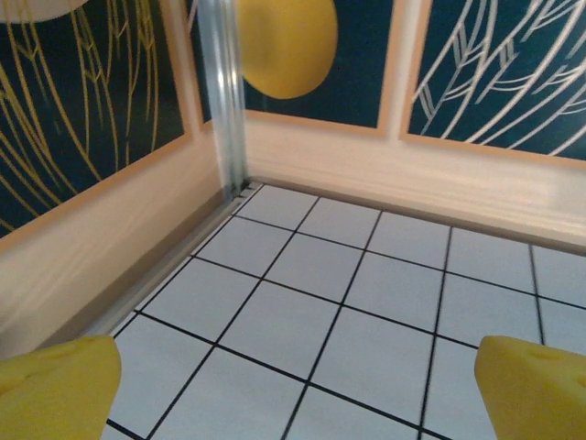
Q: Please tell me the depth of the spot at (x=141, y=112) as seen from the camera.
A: Looks like 17.4 inches.
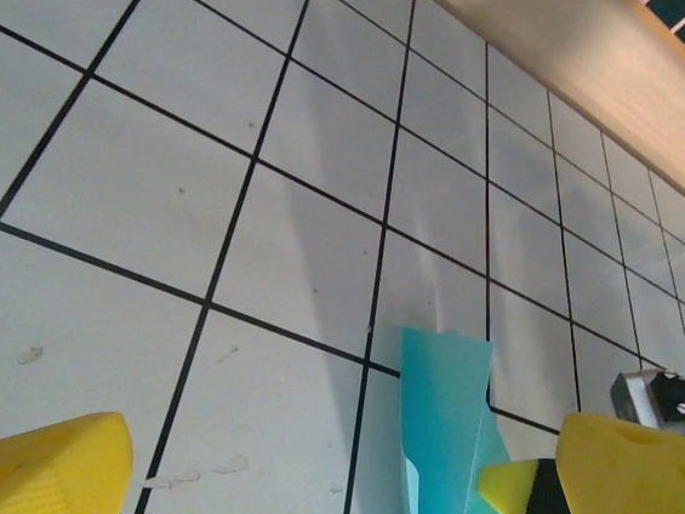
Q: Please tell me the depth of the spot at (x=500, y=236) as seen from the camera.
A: Looks like 15.8 inches.
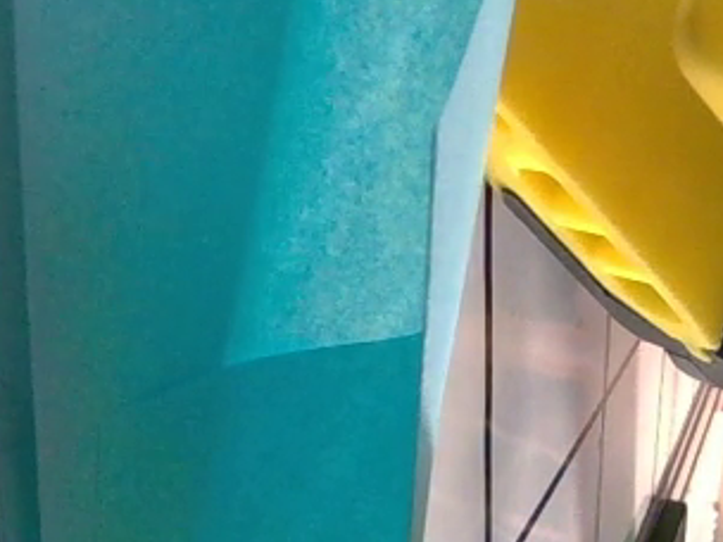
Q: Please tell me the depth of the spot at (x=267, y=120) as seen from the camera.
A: Looks like 3.5 inches.
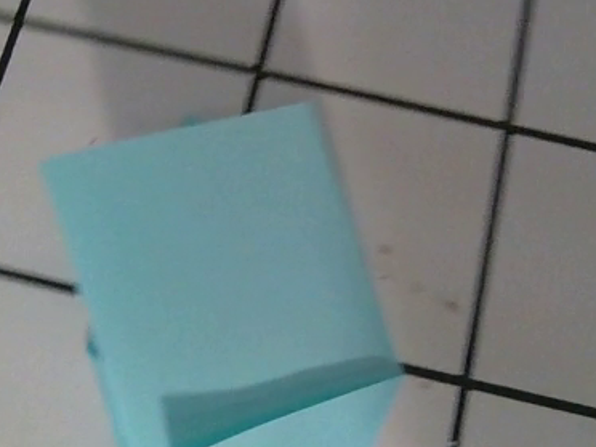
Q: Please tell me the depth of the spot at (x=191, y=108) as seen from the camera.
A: Looks like 9.8 inches.
